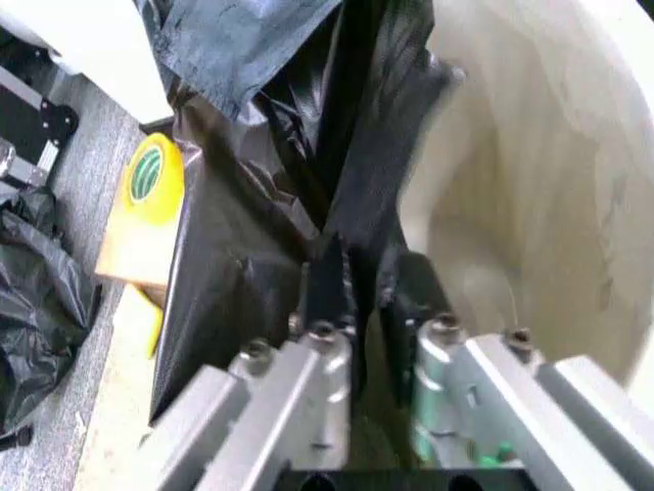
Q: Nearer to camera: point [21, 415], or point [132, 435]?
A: I'd say point [132, 435].
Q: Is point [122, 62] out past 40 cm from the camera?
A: yes
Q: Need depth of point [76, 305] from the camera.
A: Maybe 67.5 cm.
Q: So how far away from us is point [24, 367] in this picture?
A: 65.2 cm from the camera.
